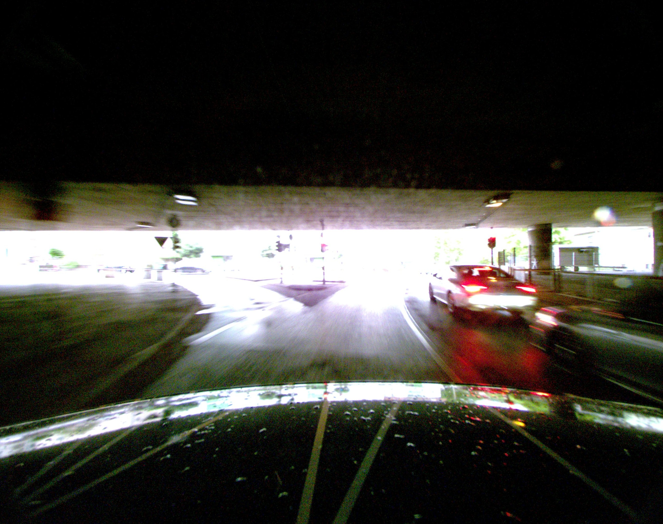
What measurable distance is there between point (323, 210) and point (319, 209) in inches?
11.8

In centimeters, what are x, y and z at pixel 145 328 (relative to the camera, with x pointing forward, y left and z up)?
(594, 479, -162)

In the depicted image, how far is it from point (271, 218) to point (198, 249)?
29829mm

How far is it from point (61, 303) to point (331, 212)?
40.0ft

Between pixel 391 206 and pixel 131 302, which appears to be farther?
pixel 391 206

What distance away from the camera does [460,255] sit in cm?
6104

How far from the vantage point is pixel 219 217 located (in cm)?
1343

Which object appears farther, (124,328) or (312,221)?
(312,221)

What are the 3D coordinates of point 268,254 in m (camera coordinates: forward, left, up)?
(39.31, 10.81, 1.65)

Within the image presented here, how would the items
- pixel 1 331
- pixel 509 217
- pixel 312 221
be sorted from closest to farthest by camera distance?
pixel 1 331, pixel 312 221, pixel 509 217

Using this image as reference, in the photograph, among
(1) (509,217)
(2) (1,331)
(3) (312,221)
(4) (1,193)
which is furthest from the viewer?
(1) (509,217)

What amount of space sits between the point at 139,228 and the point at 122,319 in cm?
1300

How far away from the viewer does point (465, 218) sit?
16.4 meters

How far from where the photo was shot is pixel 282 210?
39.5ft

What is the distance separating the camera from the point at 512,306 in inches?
214

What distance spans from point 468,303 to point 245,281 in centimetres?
1652

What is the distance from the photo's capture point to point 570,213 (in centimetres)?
1581

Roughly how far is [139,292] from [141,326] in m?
8.44

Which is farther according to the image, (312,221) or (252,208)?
(312,221)

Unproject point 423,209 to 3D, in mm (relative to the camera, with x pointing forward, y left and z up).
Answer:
(12795, -4990, 3043)

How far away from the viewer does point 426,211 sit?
43.9 feet

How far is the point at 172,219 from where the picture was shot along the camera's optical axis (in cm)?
1217

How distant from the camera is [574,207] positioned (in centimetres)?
1368
